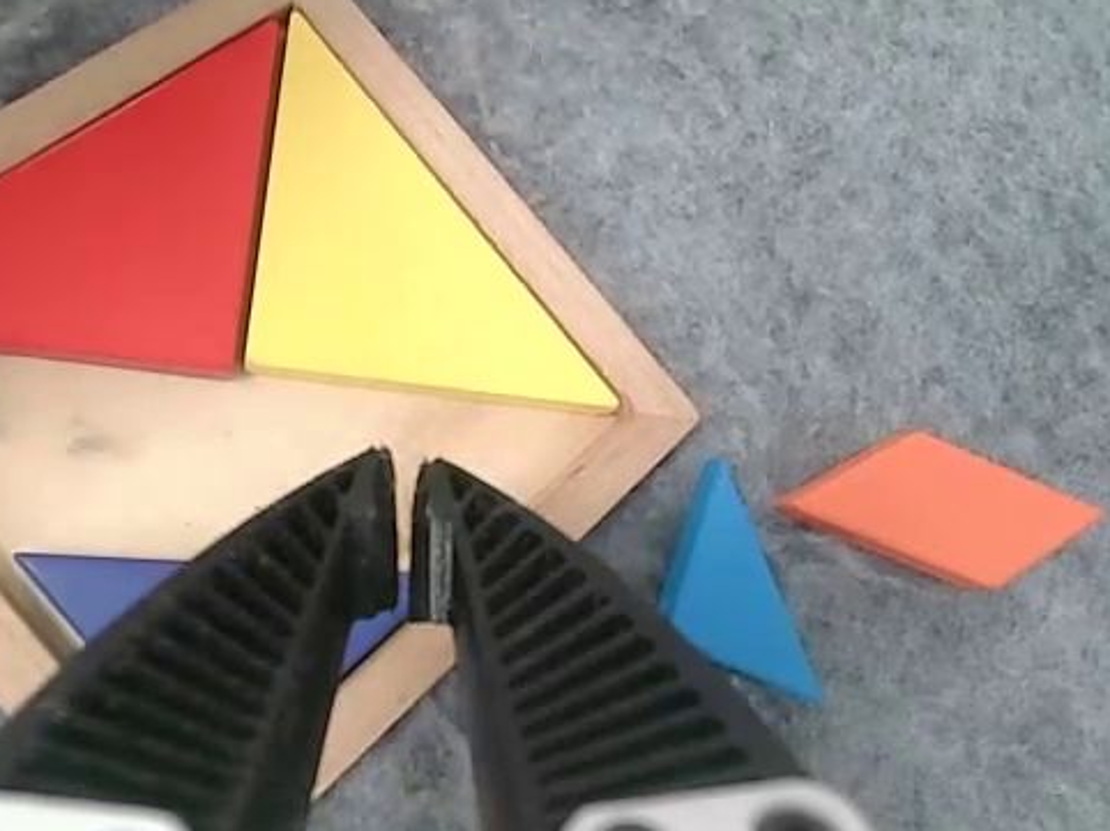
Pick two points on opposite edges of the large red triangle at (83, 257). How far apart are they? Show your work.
True size ≈ 4.0 cm
Endpoints: (27, 161), (145, 364)
Size in pixels = √((145 − 27)² + (364 − 161)²) = 235 px
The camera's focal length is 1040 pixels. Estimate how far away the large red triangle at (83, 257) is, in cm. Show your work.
Depth = focal length × true size ÷ size in pixels = 1040 × 4.0 ÷ 235 = 17.7 cm
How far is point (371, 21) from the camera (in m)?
0.21
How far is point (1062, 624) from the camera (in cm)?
21.7
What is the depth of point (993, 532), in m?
0.21
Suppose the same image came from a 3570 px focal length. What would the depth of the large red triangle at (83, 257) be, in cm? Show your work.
Depth = focal length × true size ÷ size in pixels = 3570 × 4.0 ÷ 235 = 60.8 cm
